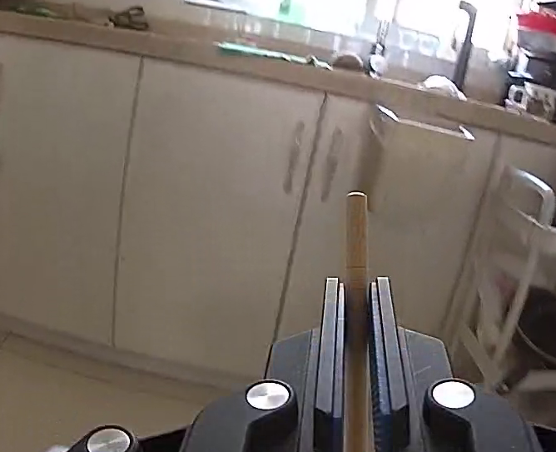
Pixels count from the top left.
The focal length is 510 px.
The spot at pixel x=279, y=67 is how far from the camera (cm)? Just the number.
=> 95
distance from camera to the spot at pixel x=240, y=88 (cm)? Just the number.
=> 97
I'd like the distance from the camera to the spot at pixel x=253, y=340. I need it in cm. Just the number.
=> 114
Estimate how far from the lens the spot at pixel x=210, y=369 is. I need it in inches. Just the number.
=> 46
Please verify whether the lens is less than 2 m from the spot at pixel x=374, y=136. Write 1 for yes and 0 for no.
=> 1
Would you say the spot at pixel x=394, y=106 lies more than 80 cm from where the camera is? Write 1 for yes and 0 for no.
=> 1
